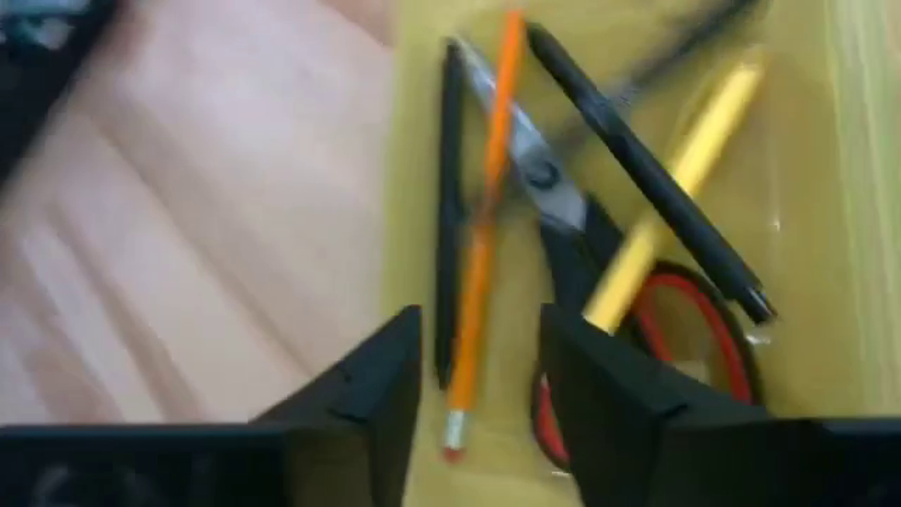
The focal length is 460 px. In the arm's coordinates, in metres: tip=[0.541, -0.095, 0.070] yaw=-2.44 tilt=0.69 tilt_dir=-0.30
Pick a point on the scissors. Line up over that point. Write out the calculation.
Scissors: at (580, 231)
Where the gripper would land: (554, 338)
Offset right in the image: about 0.014 m
Offset up in the image: about 0.039 m
Image right, in the arm's axes = (cos(yaw), sin(yaw)) = (cos(-2.44), sin(-2.44)) = (-0.764, -0.645)
Image up, in the arm's axes = (-sin(yaw), cos(yaw)) = (0.645, -0.764)
Move = offset right * image right + offset up * image up = 0.014 * (-0.764, -0.645) + 0.039 * (0.645, -0.764) = (0.014, -0.039) m
Target = tip + move = (0.541, -0.095) + (0.014, -0.039) = (0.555, -0.134) m
Distance to move = sqrt(0.014^2 + (-0.039)^2) = 0.041 m
Already lined up (within 0.02 m)? 0.041 >= 0.02, so no
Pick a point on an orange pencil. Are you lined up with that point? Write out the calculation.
Orange pencil: at (476, 276)
Where the gripper would land: (554, 338)
Offset right in the image: about -0.028 m
Offset up in the image: about 0.025 m
Image right, in the arm's axes = (cos(yaw), sin(yaw)) = (cos(-2.44), sin(-2.44)) = (-0.764, -0.645)
Image up, in the arm's axes = (-sin(yaw), cos(yaw)) = (0.645, -0.764)
Move = offset right * image right + offset up * image up = -0.028 * (-0.764, -0.645) + 0.025 * (0.645, -0.764) = (0.038, -0.001) m
Target = tip + move = (0.541, -0.095) + (0.038, -0.001) = (0.579, -0.096) m
Distance to move = sqrt(0.038^2 + (-0.001)^2) = 0.038 m
Lined up (within 0.02 m)? 0.038 >= 0.02, so no
